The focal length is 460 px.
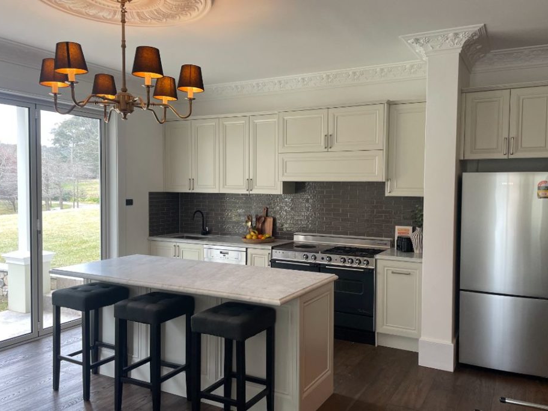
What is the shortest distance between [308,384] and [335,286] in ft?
5.35

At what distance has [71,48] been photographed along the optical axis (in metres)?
2.55

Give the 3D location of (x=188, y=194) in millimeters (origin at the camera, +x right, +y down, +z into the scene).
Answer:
(-1142, -145, 6197)

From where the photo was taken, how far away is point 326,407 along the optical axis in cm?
319

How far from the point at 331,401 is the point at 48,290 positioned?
3.08 m

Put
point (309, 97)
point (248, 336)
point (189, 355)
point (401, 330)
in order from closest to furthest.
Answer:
point (248, 336), point (189, 355), point (401, 330), point (309, 97)

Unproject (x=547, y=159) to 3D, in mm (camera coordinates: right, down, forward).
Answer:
(2446, -409, 4090)

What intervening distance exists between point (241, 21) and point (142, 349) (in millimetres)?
2586

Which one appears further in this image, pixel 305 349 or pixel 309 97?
pixel 309 97

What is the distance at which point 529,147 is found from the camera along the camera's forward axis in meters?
3.76

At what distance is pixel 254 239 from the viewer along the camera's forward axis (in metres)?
5.25

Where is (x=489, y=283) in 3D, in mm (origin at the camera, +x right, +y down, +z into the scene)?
(1762, 633, 3735)

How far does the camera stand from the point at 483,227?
3736 mm

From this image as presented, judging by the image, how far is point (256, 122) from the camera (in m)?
5.22

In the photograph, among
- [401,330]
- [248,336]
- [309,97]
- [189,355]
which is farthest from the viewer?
[309,97]

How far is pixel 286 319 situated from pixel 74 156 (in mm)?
3243

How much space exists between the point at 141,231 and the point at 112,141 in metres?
1.13

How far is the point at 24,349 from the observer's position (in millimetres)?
4323

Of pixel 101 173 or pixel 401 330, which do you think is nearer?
pixel 401 330

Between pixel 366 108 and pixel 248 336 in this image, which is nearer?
pixel 248 336

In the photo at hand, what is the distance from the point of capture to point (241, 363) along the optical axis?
2.65 metres

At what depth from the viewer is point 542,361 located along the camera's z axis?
3.61m

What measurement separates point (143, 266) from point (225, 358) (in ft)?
3.55
